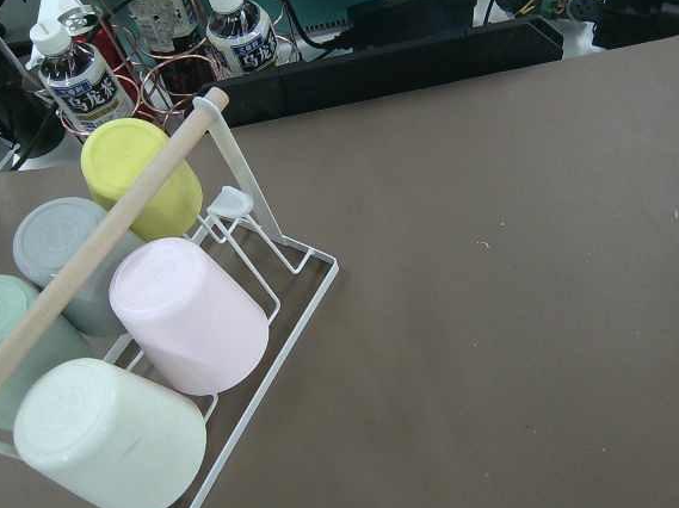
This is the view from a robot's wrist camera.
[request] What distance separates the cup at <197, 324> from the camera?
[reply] Approximately 30.6 centimetres.
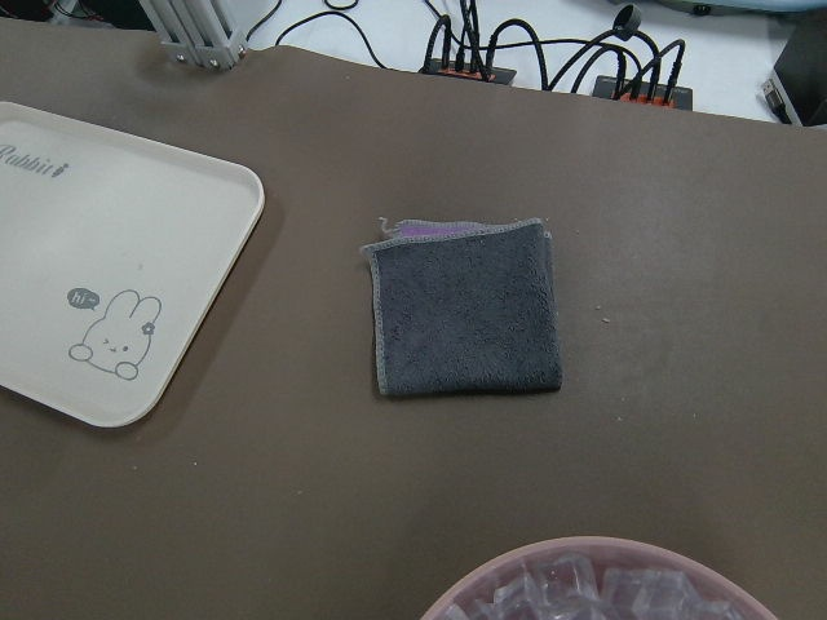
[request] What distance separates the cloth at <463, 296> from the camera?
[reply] Approximately 41.6 centimetres.
